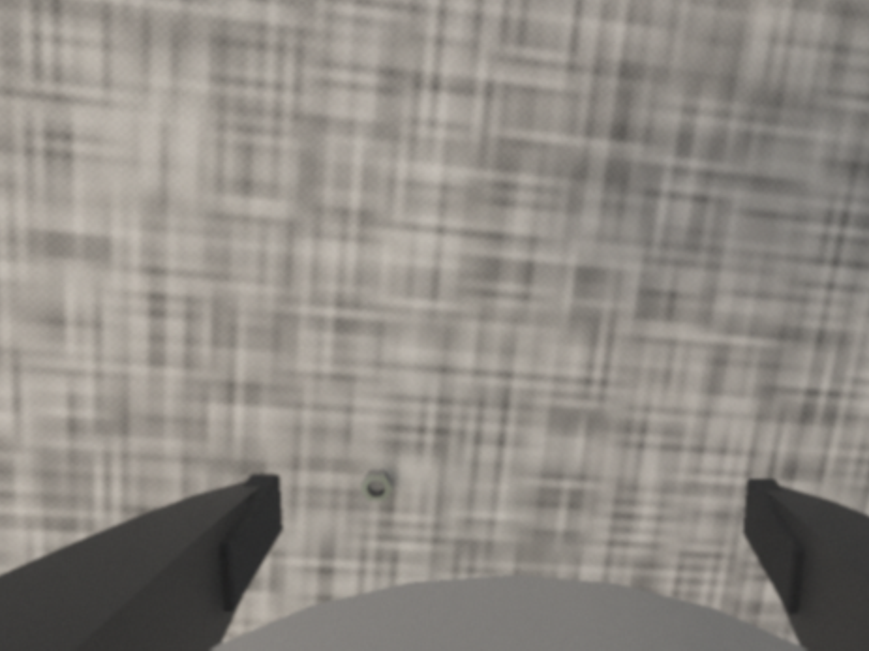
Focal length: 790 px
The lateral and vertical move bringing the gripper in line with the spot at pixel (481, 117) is 1 cm to the left and 8 cm up.
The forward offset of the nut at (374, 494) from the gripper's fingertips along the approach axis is 12 cm.
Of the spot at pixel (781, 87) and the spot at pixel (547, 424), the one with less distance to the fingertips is the spot at pixel (547, 424).
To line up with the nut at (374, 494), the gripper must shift left.
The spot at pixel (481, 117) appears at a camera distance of 26 cm.
